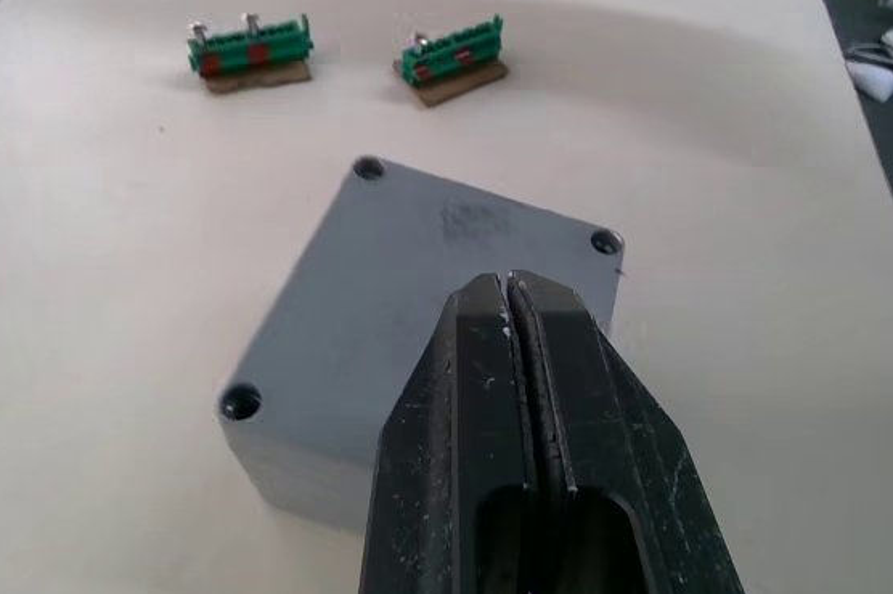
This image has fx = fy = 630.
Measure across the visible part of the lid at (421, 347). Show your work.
Physical size ~ 8.5 cm
Endpoints: (320, 522), (507, 200)
Size in pixels = sqrt((507 - 320)**2 + (522 - 200)**2) = 372 px
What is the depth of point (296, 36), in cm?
23.8
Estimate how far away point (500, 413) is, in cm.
6.3
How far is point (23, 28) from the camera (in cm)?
24.5
